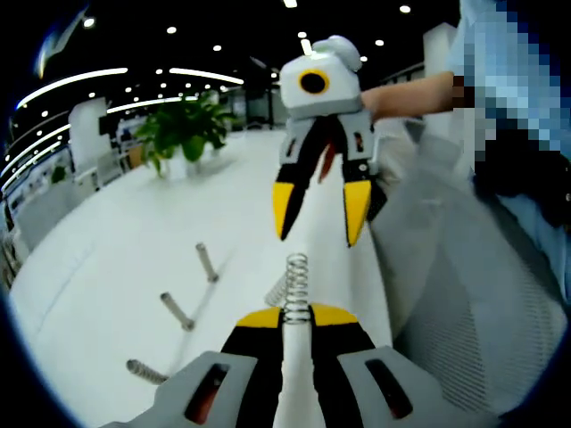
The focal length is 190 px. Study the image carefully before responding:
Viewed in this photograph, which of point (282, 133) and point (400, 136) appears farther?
point (282, 133)

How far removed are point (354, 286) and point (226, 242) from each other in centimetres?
20.6

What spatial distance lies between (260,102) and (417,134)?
4242 mm

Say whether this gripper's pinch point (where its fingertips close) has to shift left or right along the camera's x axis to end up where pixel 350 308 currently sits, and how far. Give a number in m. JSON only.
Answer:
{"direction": "right", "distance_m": 0.063}

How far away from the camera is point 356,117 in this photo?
15.6cm

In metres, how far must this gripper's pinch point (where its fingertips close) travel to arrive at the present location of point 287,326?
0.082

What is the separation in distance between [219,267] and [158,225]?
0.212 meters

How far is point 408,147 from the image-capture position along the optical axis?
0.792 m

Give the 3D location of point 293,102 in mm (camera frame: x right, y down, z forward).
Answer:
(2, -113, 160)

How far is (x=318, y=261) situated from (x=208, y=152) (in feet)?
3.013

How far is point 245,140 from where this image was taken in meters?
1.185

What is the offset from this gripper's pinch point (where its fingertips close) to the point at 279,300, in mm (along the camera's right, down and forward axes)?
(-17, 35, 85)

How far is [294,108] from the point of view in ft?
0.548

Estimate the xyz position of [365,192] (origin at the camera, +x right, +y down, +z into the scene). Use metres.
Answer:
(0.055, -0.020, 0.134)

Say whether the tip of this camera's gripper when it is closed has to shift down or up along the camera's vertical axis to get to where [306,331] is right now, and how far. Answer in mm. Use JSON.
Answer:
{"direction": "down", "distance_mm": 58}

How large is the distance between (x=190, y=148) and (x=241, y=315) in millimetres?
504

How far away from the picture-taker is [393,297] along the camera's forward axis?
21.0 centimetres

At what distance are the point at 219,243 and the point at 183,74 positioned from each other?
6.061 m

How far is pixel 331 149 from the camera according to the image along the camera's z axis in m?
0.208

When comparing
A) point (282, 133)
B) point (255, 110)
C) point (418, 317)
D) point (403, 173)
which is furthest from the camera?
point (255, 110)

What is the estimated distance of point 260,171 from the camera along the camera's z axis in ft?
1.935

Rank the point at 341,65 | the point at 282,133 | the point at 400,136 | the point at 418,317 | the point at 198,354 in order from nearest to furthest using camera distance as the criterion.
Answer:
the point at 341,65
the point at 198,354
the point at 418,317
the point at 400,136
the point at 282,133

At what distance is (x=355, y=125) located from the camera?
0.154 metres

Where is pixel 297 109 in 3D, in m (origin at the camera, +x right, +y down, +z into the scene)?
(0.006, -0.109, 0.167)

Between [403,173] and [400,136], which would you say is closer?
[400,136]

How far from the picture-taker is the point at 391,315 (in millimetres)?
195

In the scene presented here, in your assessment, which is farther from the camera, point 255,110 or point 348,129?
point 255,110
